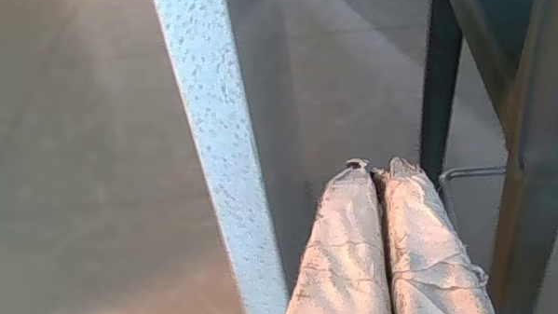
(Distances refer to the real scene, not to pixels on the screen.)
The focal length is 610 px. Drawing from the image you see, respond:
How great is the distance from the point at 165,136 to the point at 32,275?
454 mm

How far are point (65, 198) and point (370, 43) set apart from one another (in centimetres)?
88.6

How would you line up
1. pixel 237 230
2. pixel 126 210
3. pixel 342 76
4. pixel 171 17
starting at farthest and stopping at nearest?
1. pixel 342 76
2. pixel 126 210
3. pixel 237 230
4. pixel 171 17

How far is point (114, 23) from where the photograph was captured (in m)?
1.935

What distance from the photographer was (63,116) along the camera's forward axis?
157.6cm

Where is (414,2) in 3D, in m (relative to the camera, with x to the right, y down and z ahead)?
(0.405, -0.458, 1.822)

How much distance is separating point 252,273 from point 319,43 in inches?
50.37

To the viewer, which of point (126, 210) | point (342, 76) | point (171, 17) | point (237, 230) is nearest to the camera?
point (171, 17)

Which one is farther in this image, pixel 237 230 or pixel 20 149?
pixel 20 149

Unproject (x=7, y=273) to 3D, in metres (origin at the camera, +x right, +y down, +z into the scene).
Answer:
(-0.517, 0.224, 1.175)

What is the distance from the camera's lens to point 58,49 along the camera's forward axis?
72.80 inches

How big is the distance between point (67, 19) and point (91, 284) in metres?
1.147

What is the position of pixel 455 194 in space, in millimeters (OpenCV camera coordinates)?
(355, 74, 1193)

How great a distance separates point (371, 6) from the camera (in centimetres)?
183.3

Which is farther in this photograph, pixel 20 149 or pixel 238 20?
pixel 20 149

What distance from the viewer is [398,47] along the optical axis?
164.4 cm

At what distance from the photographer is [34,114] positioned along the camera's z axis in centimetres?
159.9

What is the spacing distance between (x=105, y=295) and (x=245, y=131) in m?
0.799

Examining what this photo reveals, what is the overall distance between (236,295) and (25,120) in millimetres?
829

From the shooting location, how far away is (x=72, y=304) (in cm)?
109.5

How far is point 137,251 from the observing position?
1182 mm

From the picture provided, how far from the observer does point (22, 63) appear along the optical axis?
5.945 ft
